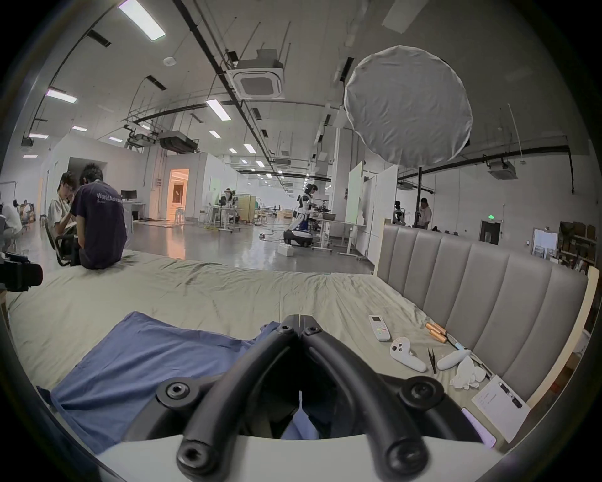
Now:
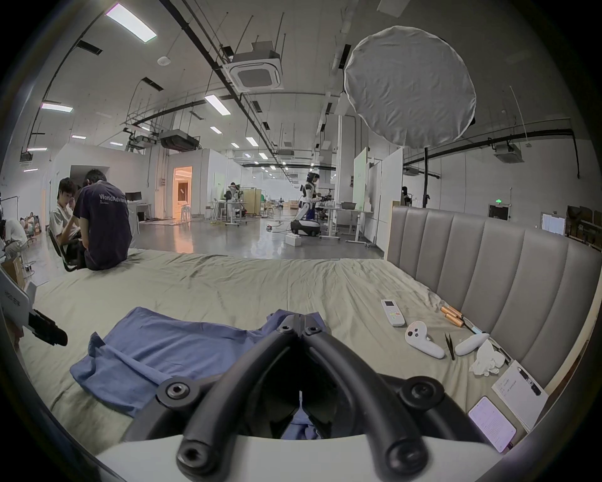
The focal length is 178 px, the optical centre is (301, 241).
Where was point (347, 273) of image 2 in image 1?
[338, 288]
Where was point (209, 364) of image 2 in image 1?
[206, 371]
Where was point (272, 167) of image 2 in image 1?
[268, 174]
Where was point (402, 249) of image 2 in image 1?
[391, 266]
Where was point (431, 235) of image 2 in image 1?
[420, 254]
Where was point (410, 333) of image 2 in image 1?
[394, 348]
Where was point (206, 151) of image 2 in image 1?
[203, 155]
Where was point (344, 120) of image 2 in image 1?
[341, 132]
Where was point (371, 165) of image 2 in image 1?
[365, 178]
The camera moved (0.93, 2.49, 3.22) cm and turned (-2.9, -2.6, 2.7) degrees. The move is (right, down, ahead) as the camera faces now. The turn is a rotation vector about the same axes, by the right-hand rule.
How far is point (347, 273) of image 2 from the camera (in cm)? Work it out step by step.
In image 1: (338, 288)
Lens distortion: small
With the camera's turn undone = (338, 288) rotated by (2.9, 2.6, -2.7) degrees = (348, 277)
Parallax in y = 277 - 273 = 4 px, too small to triangulate
Estimated depth ≈ 83.6 cm
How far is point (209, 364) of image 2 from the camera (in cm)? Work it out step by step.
In image 1: (206, 371)
Lens distortion: too large to triangulate
Estimated depth ≈ 28.4 cm
